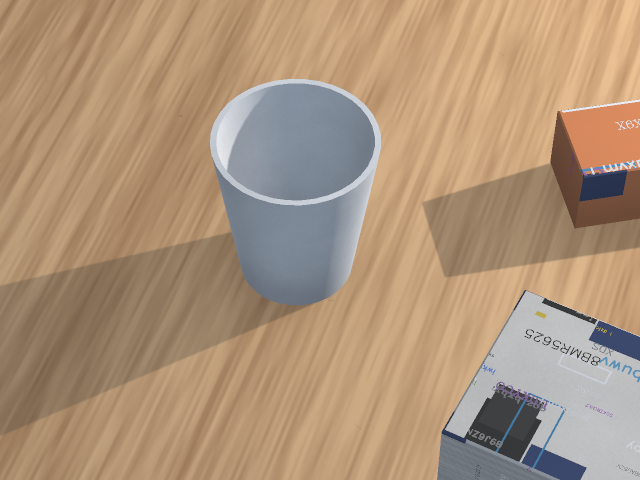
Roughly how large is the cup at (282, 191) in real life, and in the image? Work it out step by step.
Physical size ≈ 11.1 cm
Opposite edges: (258, 293), (310, 80)
Apparent size = √((310 − 258)² + (293 − 80)²) = 219 px
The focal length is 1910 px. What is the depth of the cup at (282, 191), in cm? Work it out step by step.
Depth = focal length × physical size / apparent size = 1910 × 11.1 / 219 = 96.8 cm
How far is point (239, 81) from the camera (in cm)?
105.0
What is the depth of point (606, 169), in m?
0.956
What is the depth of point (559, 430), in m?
0.660
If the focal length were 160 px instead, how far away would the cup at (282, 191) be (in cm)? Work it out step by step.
Depth = focal length × physical size / apparent size = 160 × 11.1 / 219 = 8.1 cm
